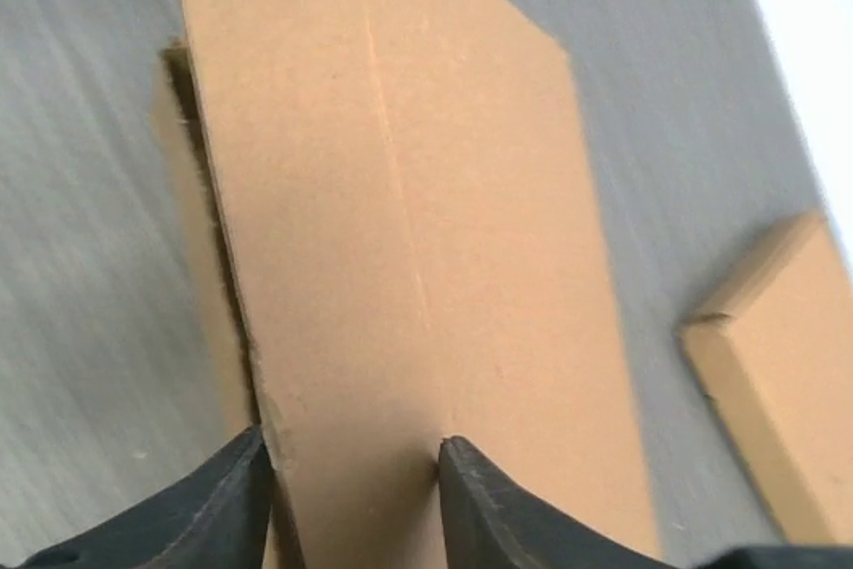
Stitching this image onto the left end of a panorama, would the cardboard located at (779, 345) sit nearer the stitch line than the far edge? yes
Does a leftward nudge carry the cardboard located at (779, 345) toward the centre or away from the centre of the image? toward the centre
